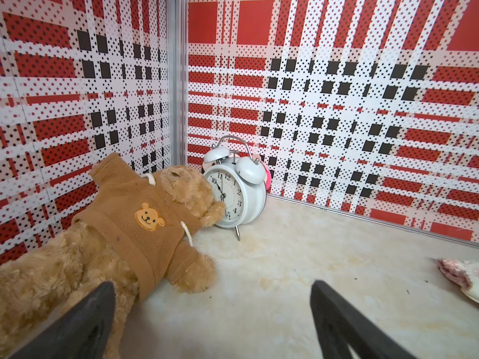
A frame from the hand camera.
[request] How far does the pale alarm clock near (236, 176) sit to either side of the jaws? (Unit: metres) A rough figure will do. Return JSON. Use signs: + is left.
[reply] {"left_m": -0.04}
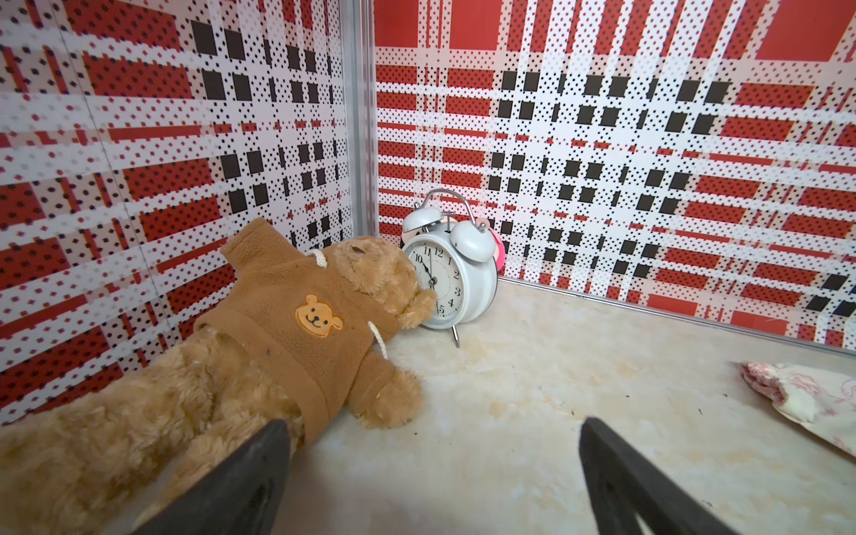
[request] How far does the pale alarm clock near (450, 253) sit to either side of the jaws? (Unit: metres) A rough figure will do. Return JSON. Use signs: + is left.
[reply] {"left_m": -0.02}
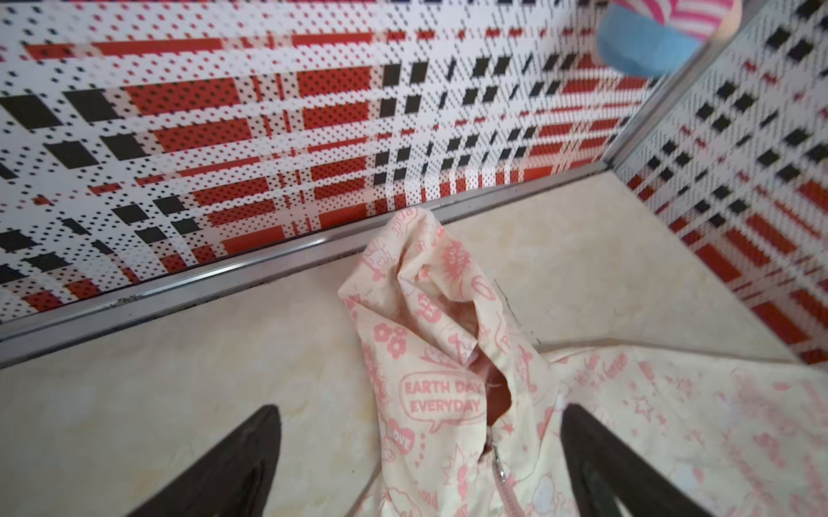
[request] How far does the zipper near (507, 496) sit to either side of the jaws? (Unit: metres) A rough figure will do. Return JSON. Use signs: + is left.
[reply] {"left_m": -0.08}
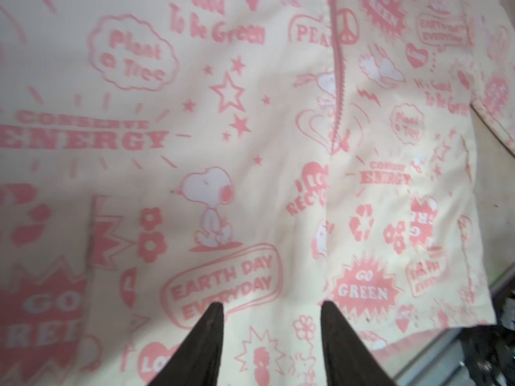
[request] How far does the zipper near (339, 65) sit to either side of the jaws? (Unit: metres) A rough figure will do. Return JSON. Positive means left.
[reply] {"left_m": -0.06}
